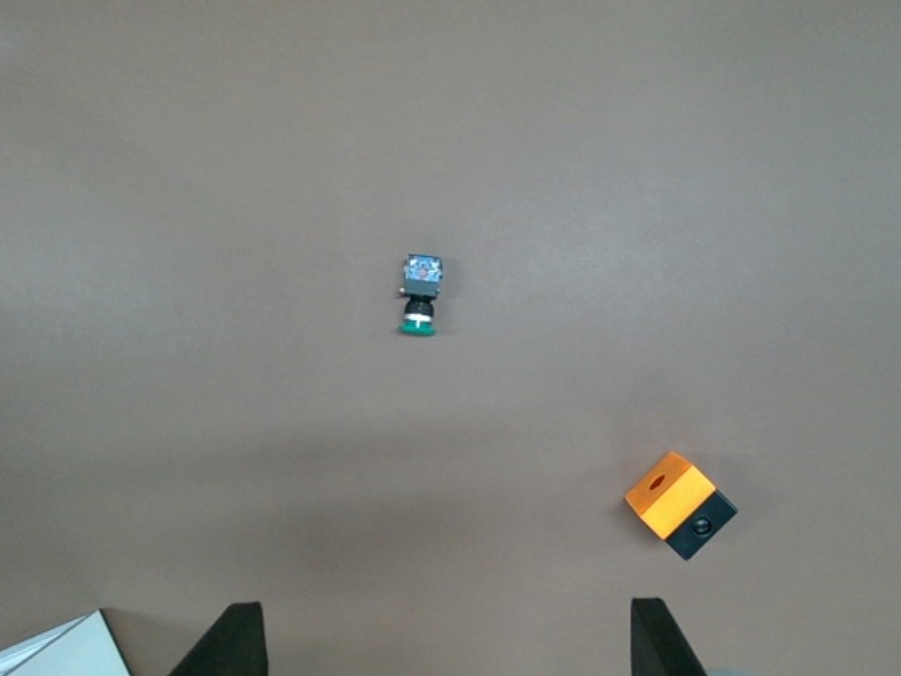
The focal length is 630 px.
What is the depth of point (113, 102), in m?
0.634
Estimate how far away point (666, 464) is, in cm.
64.5
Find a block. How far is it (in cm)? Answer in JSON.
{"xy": [676, 501], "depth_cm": 59.3}
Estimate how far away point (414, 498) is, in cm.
67.2
